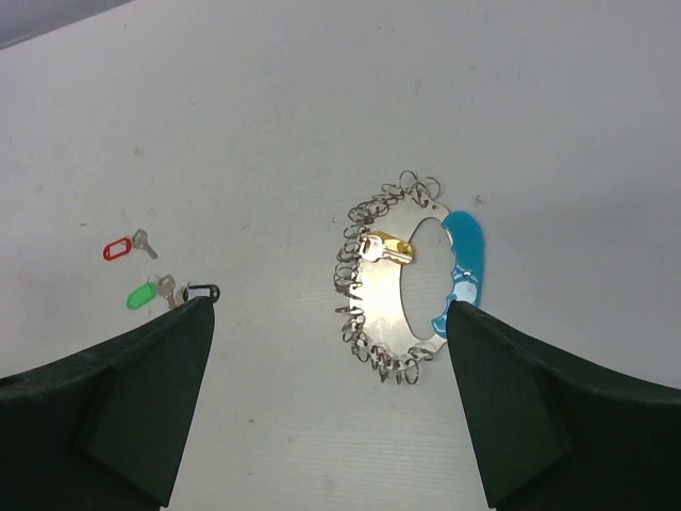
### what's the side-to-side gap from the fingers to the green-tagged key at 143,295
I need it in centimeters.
23.7cm left.

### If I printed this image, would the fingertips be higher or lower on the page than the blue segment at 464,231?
Lower.

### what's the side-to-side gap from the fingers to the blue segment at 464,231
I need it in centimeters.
11.9cm right.

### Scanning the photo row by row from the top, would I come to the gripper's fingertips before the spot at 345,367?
Yes.

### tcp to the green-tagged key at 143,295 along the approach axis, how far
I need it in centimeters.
Approximately 21.0cm.

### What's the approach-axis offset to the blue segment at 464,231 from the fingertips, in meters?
Approximately 0.182m.

